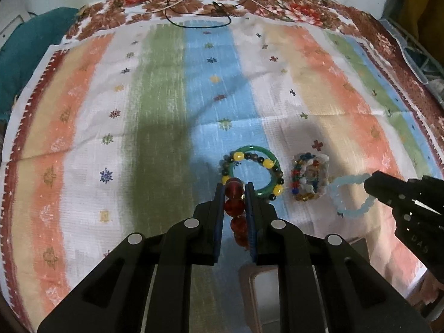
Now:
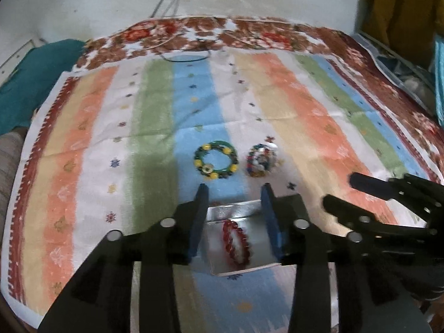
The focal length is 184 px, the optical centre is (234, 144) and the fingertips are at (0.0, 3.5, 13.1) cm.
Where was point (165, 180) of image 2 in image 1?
[178, 209]
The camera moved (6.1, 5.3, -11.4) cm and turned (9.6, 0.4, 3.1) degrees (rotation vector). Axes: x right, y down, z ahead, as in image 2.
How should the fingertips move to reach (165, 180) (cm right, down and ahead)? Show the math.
In image 1: (178, 209)
Lens distortion: small
Without the rotation = (178, 209) rotated by (-9.6, -0.4, -3.1) degrees = (177, 250)
Parallax in y = 250 − 180 = 70 px
Pixels from centre = 250 − 144 = 106 px
Depth = (focal length × move down − pixels from centre × move ahead) / parallax = (184 × 5.3 − 106 × (-11.4)) / 70 = (975.2 − (-1208.4)) / 70 = 2183.6 / 70 = 31.2 cm
Right of the camera ≈ -12.5 cm
Down from the camera ≈ 6.6 cm
Offset = (right, down, depth) − fingertips = (-12.5, 6.6, 31.2) − (0.0, 3.5, 13.1) = (-12.5, 3.1, 18.1) cm
If I closed now, would that point be between the fingertips? no
